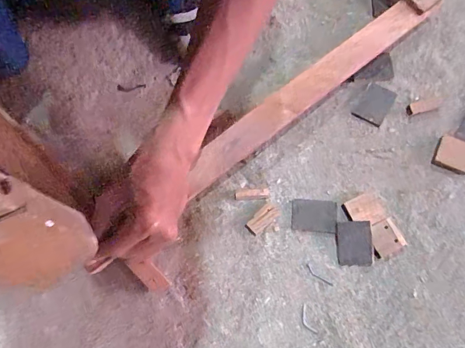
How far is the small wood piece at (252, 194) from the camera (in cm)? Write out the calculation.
Opposite edges: (234, 195), (269, 193)
True span ≈ 4.1 cm
Apparent span = √((269 − 234)² + (195 − 193)²) = 35 px
Focal length ≈ 390 px
Depth = focal length × true span / apparent span = 390 × 4.1 / 35 = 45.7 cm
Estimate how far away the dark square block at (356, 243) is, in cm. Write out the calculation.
Opposite edges: (354, 221), (354, 265)
True span ≈ 4.9 cm
Apparent span = 265 − 221 = 44 px
Depth = focal length × true span / apparent span = 390 × 4.9 / 44 = 43.4 cm
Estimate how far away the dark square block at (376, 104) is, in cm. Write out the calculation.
Opposite edges: (384, 87), (364, 120)
True span ≈ 4.7 cm
Apparent span = √((384 − 364)² + (120 − 87)²) = 39 px
Depth = focal length × true span / apparent span = 390 × 4.7 / 39 = 47.0 cm
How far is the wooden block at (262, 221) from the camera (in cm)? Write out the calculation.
Opposite edges: (249, 232), (276, 206)
True span ≈ 4.2 cm
Apparent span = √((276 − 249)² + (232 − 206)²) = 37 px
Depth = focal length × true span / apparent span = 390 × 4.2 / 37 = 44.3 cm
